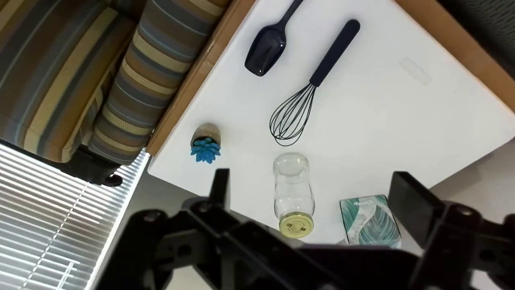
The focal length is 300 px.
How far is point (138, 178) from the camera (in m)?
1.211
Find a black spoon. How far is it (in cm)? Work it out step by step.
Pixel: (268, 43)
Edge pixels: (263, 28), (286, 41)
Size in pixels = √((286 - 263)² + (41 - 28)²) = 26 px
Physical size ≈ 4.3 cm
Distance = focal length · physical size / size in pixels = 300 · 4.3 / 26 = 49.6 cm
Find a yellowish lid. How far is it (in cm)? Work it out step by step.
Pixel: (295, 222)
Edge pixels: (279, 225), (313, 225)
Size in pixels = 313 - 279 = 34 px
Physical size ≈ 6.5 cm
Distance = focal length · physical size / size in pixels = 300 · 6.5 / 34 = 57.4 cm
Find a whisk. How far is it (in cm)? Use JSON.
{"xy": [290, 116], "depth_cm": 62.1}
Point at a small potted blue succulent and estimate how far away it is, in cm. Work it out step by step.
Pixel: (206, 141)
Edge pixels: (205, 123), (205, 161)
Size in pixels = 161 - 123 = 38 px
Physical size ≈ 7.8 cm
Distance = focal length · physical size / size in pixels = 300 · 7.8 / 38 = 61.6 cm
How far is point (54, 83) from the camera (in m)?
0.597
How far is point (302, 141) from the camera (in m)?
0.666
